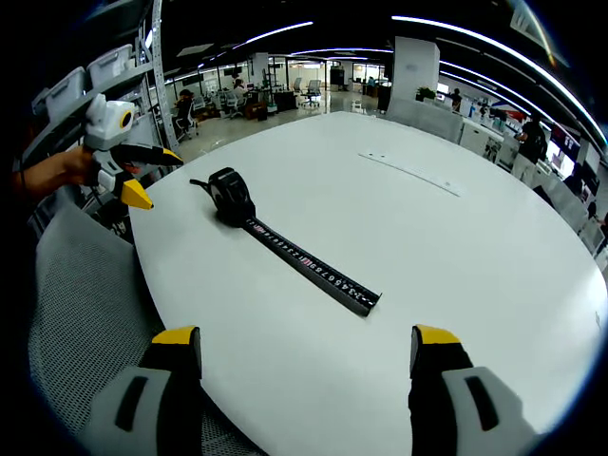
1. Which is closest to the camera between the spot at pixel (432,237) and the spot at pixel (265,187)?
Looks like the spot at pixel (432,237).
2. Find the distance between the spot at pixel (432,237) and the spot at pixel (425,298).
Estimated: 12.2 centimetres.
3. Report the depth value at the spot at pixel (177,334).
Roughly 8.2 centimetres from the viewpoint.
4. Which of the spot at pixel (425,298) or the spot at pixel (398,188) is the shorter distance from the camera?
Closer: the spot at pixel (425,298)
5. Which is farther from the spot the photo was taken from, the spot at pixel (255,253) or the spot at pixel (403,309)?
The farther one is the spot at pixel (255,253).
